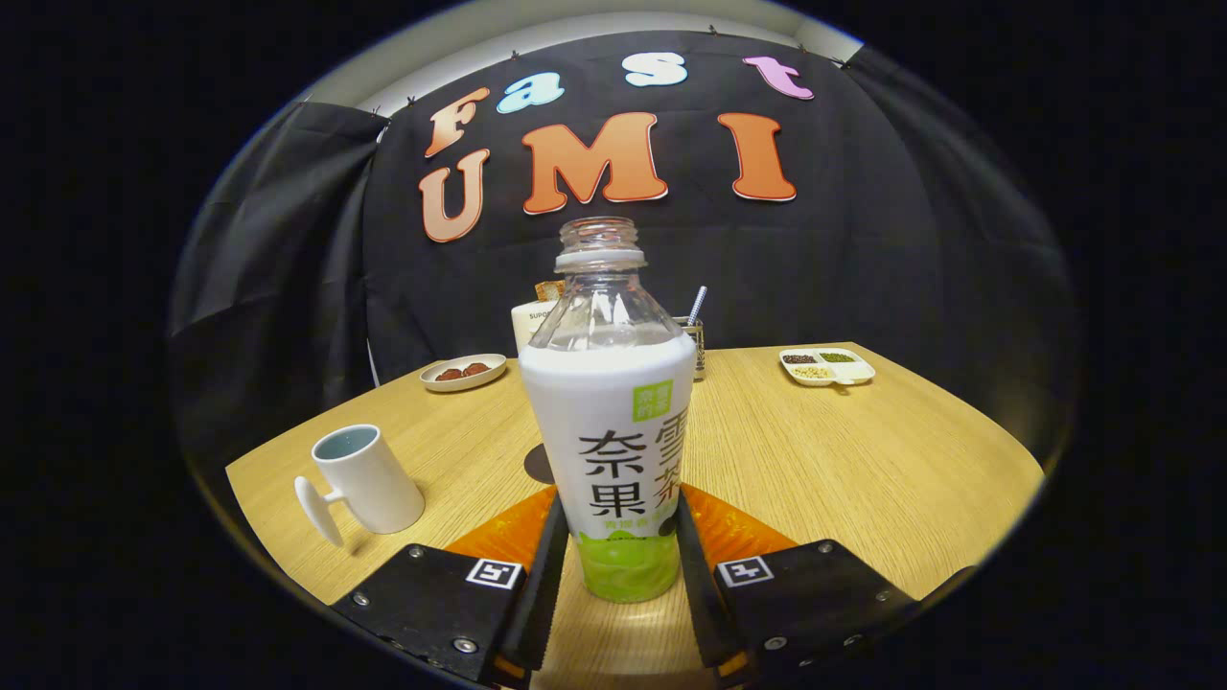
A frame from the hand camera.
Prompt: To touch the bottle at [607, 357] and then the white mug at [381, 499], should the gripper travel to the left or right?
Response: left

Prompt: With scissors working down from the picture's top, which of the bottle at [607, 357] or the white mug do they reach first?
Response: the bottle

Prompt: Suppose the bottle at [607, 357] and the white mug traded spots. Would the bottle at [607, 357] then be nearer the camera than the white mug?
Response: no

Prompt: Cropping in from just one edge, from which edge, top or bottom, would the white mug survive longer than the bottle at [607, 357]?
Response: top

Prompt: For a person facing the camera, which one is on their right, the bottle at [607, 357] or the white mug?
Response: the white mug

